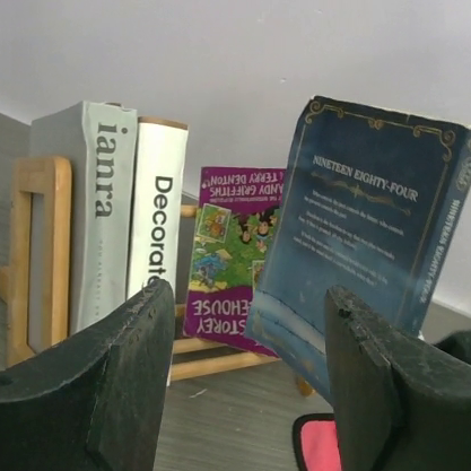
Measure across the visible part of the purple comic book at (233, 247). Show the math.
Physical size ≈ 19.2 cm
Endpoints: (228, 344), (238, 168)
Size in pixels = √((238 - 228)² + (344 - 168)²) = 176 px
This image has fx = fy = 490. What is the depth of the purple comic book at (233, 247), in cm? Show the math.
Distance from the camera = focal length × physical size / size in pixels = 490 × 19.2 / 176 = 53.5 cm
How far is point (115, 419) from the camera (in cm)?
8.6
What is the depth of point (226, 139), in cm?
73.4
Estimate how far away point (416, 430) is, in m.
0.065
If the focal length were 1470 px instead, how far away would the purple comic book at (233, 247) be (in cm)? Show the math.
Distance from the camera = focal length × physical size / size in pixels = 1470 × 19.2 / 176 = 160.4 cm
